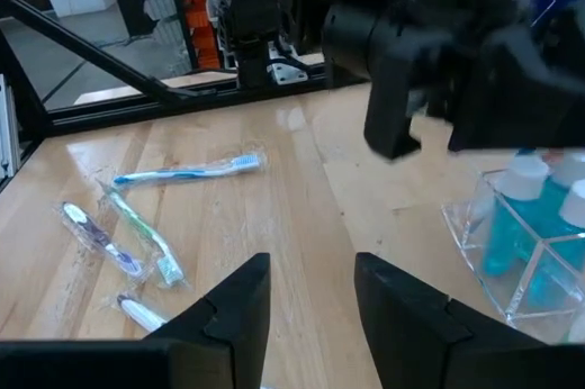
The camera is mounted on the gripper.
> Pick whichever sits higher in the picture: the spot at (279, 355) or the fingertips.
the fingertips
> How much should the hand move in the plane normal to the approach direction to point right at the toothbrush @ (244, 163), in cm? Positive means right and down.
[-4.9, 5.1]
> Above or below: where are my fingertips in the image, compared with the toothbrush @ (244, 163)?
below
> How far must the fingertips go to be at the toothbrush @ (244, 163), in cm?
33.2
